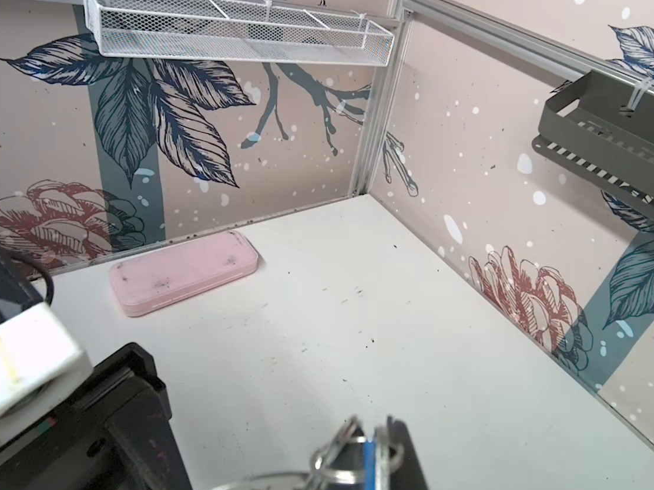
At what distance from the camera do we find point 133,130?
2.130 feet

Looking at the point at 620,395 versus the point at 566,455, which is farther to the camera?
the point at 620,395

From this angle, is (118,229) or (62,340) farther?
(118,229)

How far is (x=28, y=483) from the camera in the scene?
16.8 cm

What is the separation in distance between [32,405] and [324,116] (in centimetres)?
76.4

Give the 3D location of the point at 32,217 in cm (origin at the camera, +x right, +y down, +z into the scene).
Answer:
(-42.7, -4.2, 64.5)

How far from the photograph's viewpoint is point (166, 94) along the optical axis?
643 mm

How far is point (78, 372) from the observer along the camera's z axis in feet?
0.454

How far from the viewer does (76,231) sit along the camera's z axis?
0.693 m

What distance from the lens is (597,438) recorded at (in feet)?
1.828

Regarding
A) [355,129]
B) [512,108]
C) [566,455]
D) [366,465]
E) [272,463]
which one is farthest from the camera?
[355,129]

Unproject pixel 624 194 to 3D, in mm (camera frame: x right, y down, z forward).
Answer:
(351, -56, 423)

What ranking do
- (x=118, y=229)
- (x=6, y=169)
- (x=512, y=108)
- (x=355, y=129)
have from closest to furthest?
(x=6, y=169)
(x=512, y=108)
(x=118, y=229)
(x=355, y=129)

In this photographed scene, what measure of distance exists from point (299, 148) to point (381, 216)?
0.745ft

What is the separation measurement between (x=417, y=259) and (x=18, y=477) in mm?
701

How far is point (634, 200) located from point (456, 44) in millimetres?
435

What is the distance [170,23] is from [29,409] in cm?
53.3

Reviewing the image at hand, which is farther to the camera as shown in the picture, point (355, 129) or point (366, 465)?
point (355, 129)

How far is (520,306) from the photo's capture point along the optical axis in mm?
726

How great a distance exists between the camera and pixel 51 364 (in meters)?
0.126

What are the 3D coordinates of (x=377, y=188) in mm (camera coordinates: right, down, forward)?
(132, -135, 971)

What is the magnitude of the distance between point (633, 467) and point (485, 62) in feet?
2.090

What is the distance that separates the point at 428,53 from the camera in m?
0.756
